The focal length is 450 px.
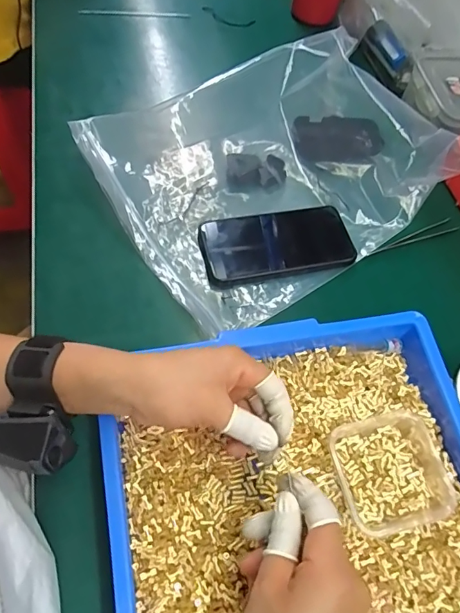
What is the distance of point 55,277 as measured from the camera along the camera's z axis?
448mm

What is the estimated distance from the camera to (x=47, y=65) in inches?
22.86

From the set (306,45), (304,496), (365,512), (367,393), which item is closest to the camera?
(304,496)

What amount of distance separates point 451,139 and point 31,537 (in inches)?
20.51

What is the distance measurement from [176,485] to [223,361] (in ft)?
0.378

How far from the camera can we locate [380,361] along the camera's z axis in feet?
1.353

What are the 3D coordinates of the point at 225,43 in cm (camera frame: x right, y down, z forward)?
(-0.7, -39.0, 65.8)

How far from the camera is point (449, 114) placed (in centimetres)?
52.4

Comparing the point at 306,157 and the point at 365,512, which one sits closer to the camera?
the point at 365,512

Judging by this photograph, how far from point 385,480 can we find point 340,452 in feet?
0.128

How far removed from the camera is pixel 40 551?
0.982ft

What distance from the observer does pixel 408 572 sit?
0.331m

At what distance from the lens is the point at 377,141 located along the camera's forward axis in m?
0.547

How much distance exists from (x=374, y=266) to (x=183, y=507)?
0.310 meters

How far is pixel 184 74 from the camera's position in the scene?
0.623 m

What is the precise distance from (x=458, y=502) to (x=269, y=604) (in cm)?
20.0

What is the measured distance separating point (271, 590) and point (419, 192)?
0.426 m

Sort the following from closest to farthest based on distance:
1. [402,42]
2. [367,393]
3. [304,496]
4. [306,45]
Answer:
[304,496], [367,393], [306,45], [402,42]

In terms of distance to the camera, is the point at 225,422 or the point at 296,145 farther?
the point at 296,145

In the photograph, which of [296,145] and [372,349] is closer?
[372,349]

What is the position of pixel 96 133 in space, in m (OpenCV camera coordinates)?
(-0.146, -0.189, 0.487)

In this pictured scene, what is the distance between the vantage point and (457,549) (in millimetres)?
340

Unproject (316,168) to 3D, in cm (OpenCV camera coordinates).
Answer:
(10.5, -16.8, 53.9)
